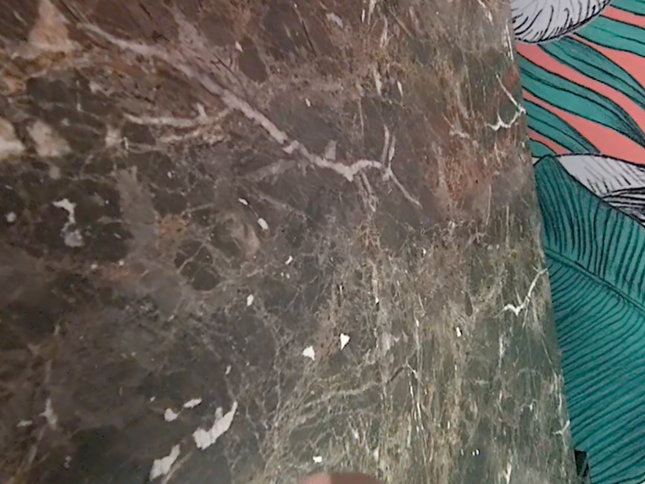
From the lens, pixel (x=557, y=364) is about 63.7 cm away.
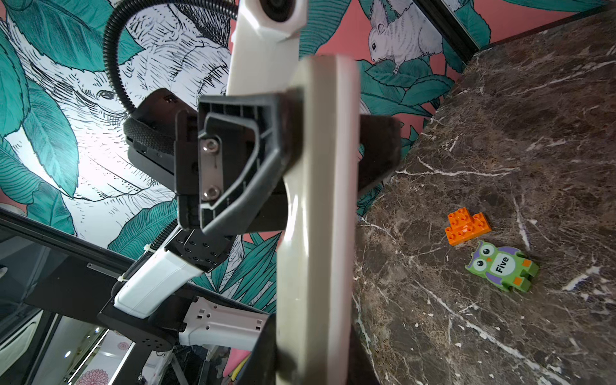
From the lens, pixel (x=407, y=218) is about 51.1 cm away.
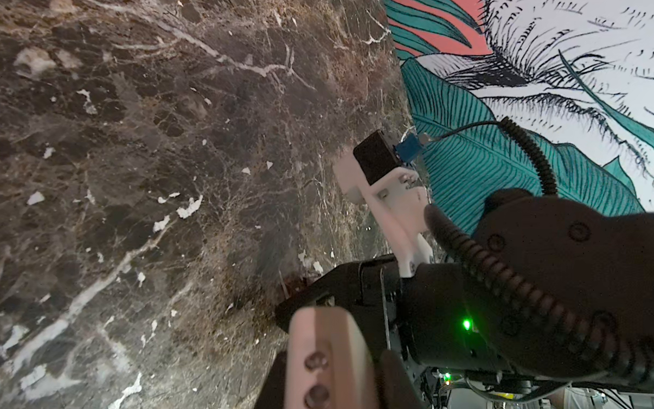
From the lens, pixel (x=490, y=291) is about 13.7 cm away.
